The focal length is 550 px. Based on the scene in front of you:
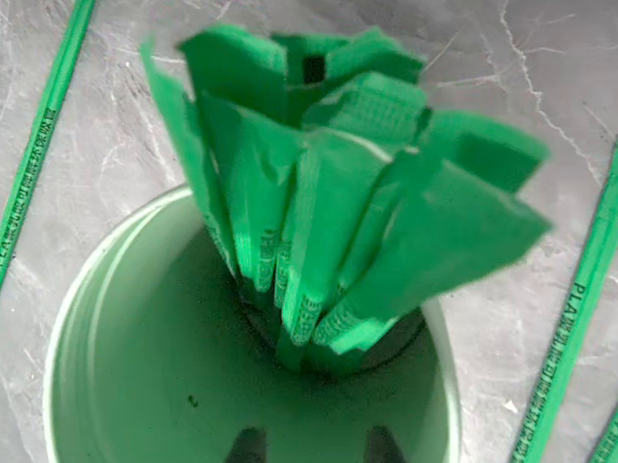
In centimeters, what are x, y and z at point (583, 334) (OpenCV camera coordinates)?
(12.7, 4.2, 26.5)

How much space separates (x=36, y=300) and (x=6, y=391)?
0.055 m

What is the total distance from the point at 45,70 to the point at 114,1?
5.4cm

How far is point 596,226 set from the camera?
0.258m

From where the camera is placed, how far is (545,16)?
0.247m

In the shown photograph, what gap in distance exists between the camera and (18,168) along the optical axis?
30.3 centimetres

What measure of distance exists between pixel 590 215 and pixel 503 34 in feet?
0.289

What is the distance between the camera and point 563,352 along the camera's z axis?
0.267 meters

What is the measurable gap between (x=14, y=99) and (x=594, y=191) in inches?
12.05

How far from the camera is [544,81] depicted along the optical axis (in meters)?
0.252

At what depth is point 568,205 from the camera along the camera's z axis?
0.851 feet

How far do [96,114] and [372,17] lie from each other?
156mm

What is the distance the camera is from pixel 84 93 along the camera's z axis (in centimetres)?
29.2

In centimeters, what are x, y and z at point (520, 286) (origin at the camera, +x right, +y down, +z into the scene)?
(10.1, 2.2, 26.9)

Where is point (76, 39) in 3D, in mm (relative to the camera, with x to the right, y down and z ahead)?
(-126, -98, 285)

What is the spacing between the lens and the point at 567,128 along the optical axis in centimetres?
25.4

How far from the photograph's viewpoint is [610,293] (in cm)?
26.3

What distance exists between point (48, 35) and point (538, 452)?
0.321 m
